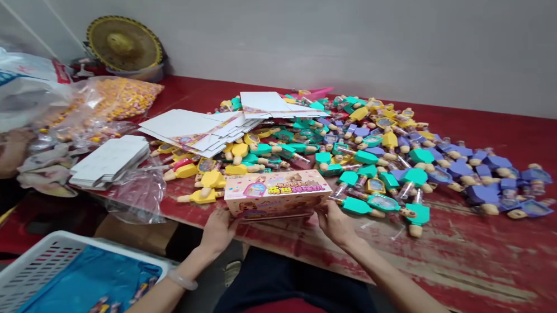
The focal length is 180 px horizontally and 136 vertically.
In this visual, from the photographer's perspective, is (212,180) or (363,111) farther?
(363,111)

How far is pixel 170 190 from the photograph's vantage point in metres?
0.559

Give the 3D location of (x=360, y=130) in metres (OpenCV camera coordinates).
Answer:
(0.329, -0.139, 0.762)

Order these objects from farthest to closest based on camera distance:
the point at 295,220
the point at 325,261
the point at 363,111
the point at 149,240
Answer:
the point at 363,111
the point at 149,240
the point at 295,220
the point at 325,261

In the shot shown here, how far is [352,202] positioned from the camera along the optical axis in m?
0.550

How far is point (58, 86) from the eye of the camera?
774 mm

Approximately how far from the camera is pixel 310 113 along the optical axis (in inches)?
26.04

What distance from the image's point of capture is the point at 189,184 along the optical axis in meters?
0.582

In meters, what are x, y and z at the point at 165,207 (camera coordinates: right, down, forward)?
(-0.354, 0.211, 0.513)

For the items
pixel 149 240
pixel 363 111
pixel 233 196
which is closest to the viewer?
pixel 233 196

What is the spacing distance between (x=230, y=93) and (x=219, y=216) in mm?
966

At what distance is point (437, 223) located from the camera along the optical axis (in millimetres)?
550

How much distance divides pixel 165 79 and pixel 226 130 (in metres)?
1.019

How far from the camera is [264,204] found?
1.189 ft

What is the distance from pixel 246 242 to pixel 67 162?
75.2 centimetres

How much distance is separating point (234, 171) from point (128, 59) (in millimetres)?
1267

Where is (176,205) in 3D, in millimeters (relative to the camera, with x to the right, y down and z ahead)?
(-321, 205, 521)

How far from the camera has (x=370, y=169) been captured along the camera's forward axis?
642mm

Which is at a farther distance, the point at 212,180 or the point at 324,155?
the point at 324,155

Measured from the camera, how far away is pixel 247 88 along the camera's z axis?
3.714ft

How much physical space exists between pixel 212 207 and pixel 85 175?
1.404ft

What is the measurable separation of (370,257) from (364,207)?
0.707 feet

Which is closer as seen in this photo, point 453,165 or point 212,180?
point 212,180
